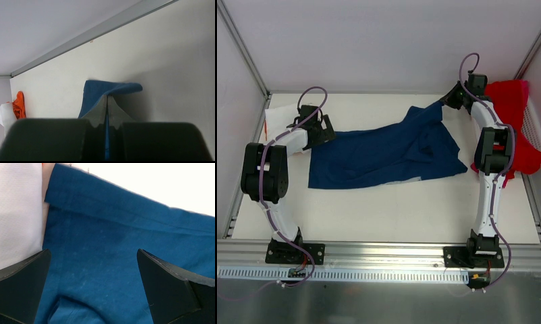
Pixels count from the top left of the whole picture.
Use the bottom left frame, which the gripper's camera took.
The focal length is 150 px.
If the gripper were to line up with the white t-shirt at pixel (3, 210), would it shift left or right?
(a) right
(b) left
b
